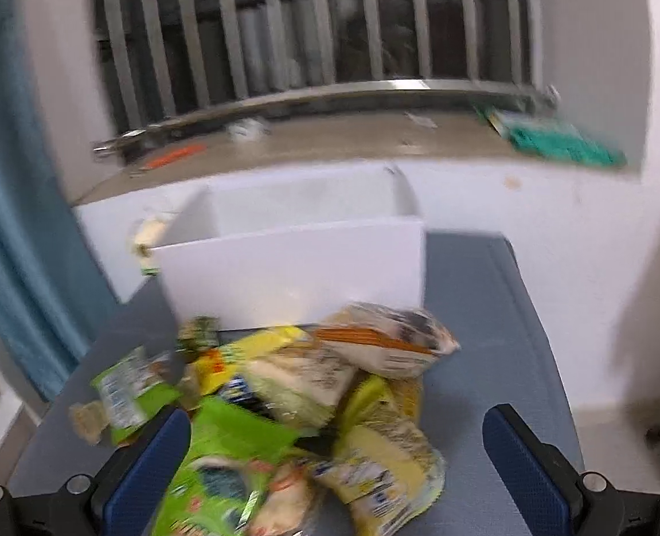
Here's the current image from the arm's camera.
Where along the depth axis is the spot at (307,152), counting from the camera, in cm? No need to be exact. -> 61 centimeters or so.
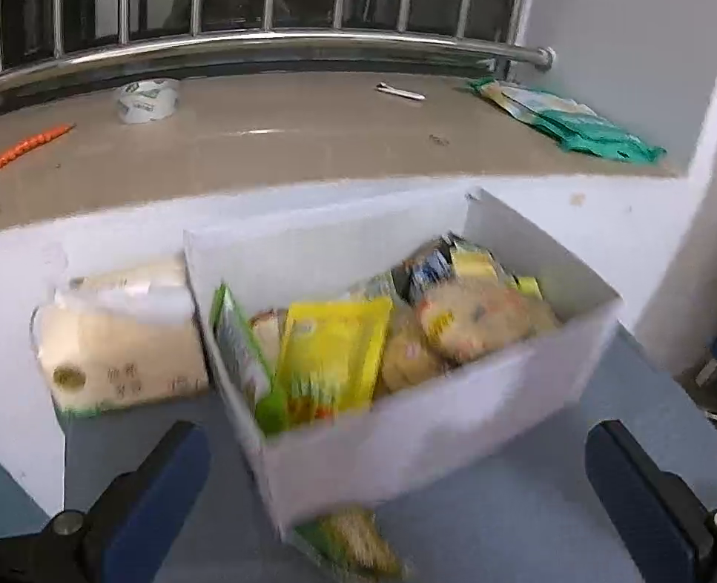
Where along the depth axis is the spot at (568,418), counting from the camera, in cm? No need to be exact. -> 36 centimeters or so.
